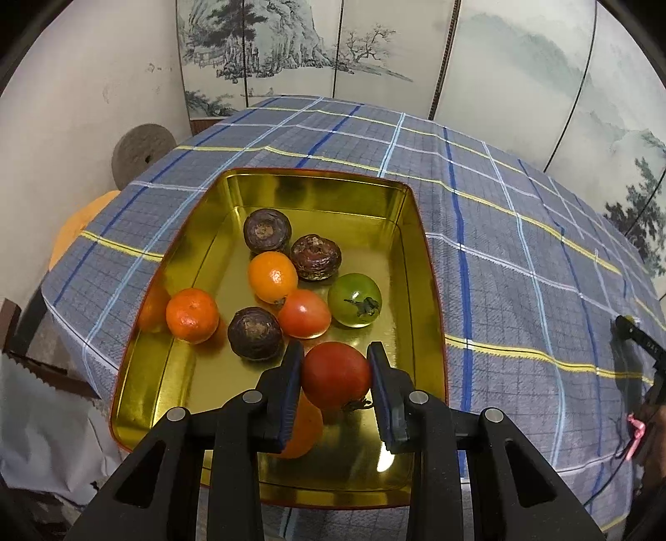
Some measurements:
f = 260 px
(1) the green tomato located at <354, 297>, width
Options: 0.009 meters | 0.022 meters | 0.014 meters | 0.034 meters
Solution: 0.034 meters
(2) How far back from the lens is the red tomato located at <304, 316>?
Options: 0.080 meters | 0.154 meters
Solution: 0.154 meters
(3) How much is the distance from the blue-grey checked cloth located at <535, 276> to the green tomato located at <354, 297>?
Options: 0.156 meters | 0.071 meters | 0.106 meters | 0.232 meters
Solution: 0.232 meters
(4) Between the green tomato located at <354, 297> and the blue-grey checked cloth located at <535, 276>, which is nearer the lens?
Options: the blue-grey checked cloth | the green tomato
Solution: the green tomato
